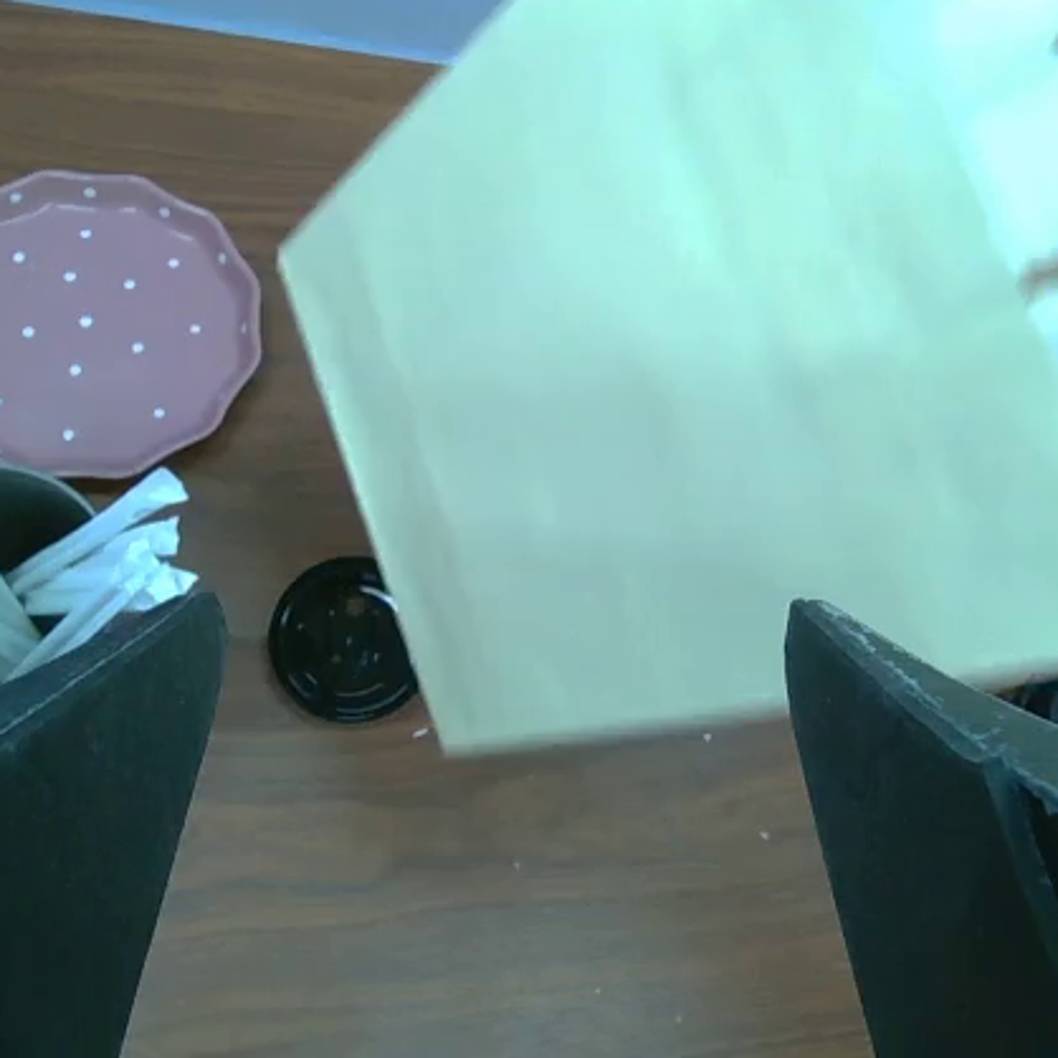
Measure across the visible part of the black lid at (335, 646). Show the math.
Physical span: about 8.7 cm
Edge pixels: (312, 568), (359, 723)
Span in the image = sqrt((359 - 312)^2 + (723 - 568)^2) = 162 px
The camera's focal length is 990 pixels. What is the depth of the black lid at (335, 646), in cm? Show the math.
Distance from the camera = focal length * physical span / span in the image = 990 * 8.7 / 162 = 53.2 cm
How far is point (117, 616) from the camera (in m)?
0.36
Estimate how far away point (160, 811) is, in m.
0.12
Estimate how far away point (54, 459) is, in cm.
53.5
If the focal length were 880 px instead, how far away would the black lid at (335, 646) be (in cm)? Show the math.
Distance from the camera = focal length * physical span / span in the image = 880 * 8.7 / 162 = 47.3 cm
